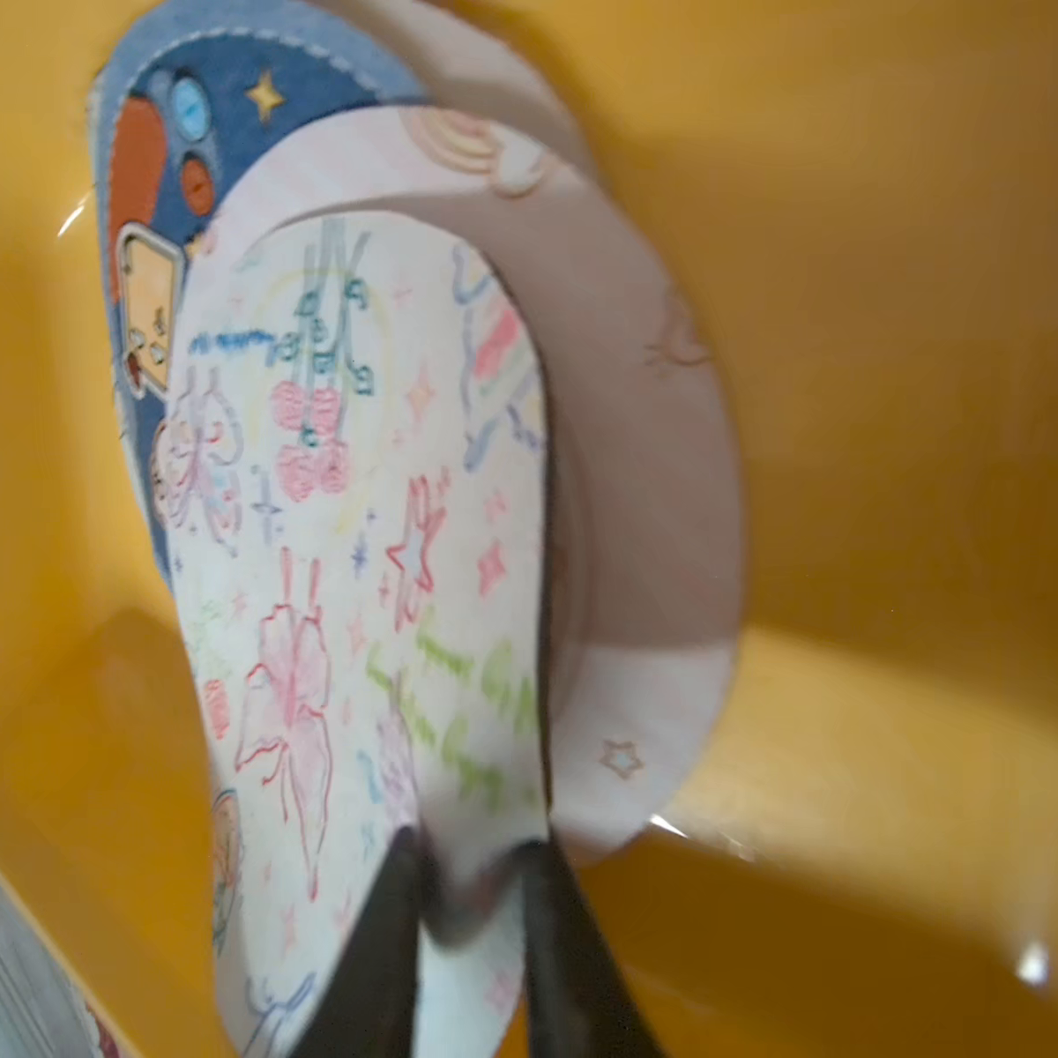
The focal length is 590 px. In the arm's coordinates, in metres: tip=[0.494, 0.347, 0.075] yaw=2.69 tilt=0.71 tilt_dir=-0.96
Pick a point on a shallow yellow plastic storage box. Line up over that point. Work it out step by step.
Shallow yellow plastic storage box: at (996, 222)
Where the gripper would land: (485, 860)
Gap right in the image ≈ 0.056 m
Gap up in the image ≈ 0.093 m
Image right, in the arm's axes = (cos(yaw), sin(yaw)) = (cos(2.69), sin(2.69)) = (-0.900, 0.436)
Image up, in the arm's axes = (-sin(yaw), cos(yaw)) = (-0.436, -0.900)
Move = gap right × image right + gap up × image up = 0.056 × (-0.900, 0.436) + 0.093 × (-0.436, -0.900) = (-0.091, -0.059) m
Goal = tip + move = (0.494, 0.347) + (-0.091, -0.059) = (0.403, 0.288) m
Distance to move = √((-0.091)² + (-0.059)²) = 0.108 m
Lined up already (within 0.02 m)? 0.108 ≥ 0.02, so no
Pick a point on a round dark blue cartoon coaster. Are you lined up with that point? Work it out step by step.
Round dark blue cartoon coaster: at (220, 75)
Where the gripper would land: (485, 860)
Gap right in the image ≈ -0.091 m
Gap up in the image ≈ 0.142 m
Image right, in the arm's axes = (cos(yaw), sin(yaw)) = (cos(2.69), sin(2.69)) = (-0.900, 0.436)
Image up, in the arm's axes = (-sin(yaw), cos(yaw)) = (-0.436, -0.900)
Move = gap right × image right + gap up × image up = -0.091 × (-0.900, 0.436) + 0.142 × (-0.436, -0.900) = (0.020, -0.167) m
Goal = tip + move = (0.494, 0.347) + (0.020, -0.167) = (0.514, 0.180) m
Distance to move = √(0.020² + (-0.167)²) = 0.168 m
Lined up (within 0.02 m)? 0.168 ≥ 0.02, so no
